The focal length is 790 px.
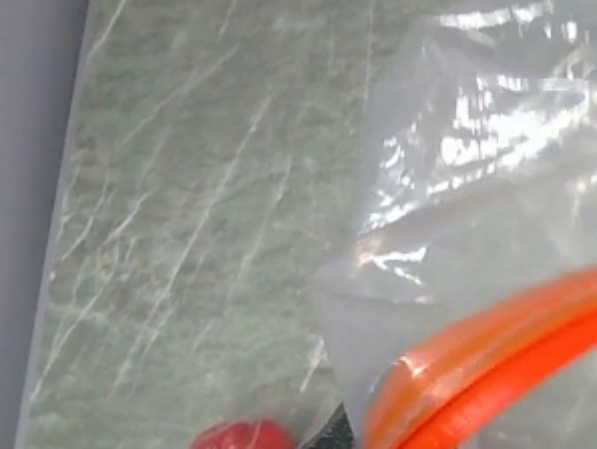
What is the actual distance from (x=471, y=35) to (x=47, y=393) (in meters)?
0.321

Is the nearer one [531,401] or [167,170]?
[531,401]

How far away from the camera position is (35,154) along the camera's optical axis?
21.25 inches

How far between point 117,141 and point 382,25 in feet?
0.579

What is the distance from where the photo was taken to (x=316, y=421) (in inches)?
16.29

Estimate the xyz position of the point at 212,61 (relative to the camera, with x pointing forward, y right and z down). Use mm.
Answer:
(488, -49, -95)

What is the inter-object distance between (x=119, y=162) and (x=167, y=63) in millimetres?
66

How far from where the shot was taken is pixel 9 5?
51.8 cm

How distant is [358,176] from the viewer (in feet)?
1.418

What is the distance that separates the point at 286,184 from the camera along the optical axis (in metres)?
0.450

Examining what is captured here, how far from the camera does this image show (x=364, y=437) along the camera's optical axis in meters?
0.106

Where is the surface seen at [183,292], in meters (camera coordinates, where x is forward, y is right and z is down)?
(0.464, -0.064, 0.040)

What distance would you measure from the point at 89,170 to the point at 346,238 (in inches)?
6.99

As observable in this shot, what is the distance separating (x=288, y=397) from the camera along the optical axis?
16.67 inches

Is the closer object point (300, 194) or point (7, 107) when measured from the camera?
point (300, 194)

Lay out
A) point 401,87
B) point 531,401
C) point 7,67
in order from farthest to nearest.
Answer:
point 7,67
point 401,87
point 531,401

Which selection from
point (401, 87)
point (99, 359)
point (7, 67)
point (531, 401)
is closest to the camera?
point (531, 401)

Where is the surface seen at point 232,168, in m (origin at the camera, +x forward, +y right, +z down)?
(0.467, -0.036, -0.031)

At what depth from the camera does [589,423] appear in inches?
13.96

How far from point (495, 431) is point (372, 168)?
15.2cm

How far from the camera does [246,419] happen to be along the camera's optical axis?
43.1cm

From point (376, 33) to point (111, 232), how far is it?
0.641 feet

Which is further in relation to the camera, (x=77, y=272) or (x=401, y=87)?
(x=77, y=272)
